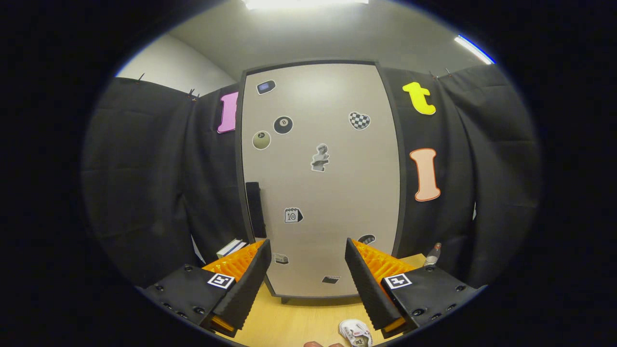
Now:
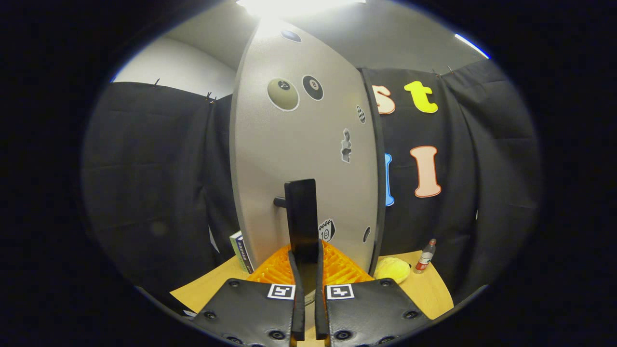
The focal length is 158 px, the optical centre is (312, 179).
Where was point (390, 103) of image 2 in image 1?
hidden
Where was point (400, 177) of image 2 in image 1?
hidden
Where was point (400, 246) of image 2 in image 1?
hidden
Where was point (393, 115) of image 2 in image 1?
hidden
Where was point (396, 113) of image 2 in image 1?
hidden
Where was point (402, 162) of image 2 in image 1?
hidden
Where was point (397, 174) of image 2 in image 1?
hidden
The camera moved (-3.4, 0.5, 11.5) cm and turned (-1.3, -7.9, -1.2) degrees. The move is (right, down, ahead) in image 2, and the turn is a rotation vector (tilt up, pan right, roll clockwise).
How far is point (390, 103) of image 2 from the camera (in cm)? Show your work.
Same point in image 1: hidden, so can't triangulate
Depth ≈ 65.3 cm
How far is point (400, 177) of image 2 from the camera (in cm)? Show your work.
Same point in image 1: hidden, so can't triangulate
Depth ≈ 68.0 cm
